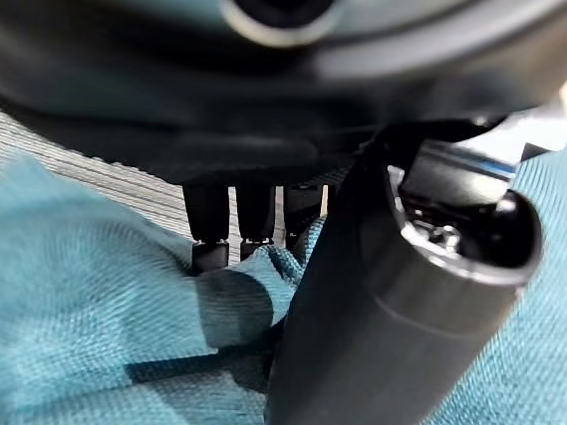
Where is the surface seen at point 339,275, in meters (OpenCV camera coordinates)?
(0.013, 0.014, 0.068)

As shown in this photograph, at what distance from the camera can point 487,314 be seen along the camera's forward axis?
5.4cm

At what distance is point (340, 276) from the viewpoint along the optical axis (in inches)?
2.66

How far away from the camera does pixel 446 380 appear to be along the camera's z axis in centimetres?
6.5

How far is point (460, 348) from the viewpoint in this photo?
0.059 meters

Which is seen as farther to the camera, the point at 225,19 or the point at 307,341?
the point at 307,341

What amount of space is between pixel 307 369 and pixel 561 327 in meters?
0.085

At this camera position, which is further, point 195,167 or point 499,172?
point 195,167

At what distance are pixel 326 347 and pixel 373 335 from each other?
1.4 centimetres

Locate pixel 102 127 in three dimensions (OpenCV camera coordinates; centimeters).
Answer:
(-3.6, -1.7, 6.1)

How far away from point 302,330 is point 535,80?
0.239 ft

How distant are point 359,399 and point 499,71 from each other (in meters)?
0.075

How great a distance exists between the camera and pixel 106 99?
0.055 metres

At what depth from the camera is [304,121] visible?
2.39 inches

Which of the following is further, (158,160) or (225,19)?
(158,160)

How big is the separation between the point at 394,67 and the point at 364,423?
8.4 cm

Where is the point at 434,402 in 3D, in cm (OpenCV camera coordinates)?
(3.5, 4.4, 7.0)

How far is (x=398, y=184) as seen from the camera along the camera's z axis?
63 millimetres

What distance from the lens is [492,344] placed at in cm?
9.3

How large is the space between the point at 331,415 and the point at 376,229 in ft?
0.178

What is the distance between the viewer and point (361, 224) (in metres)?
0.062
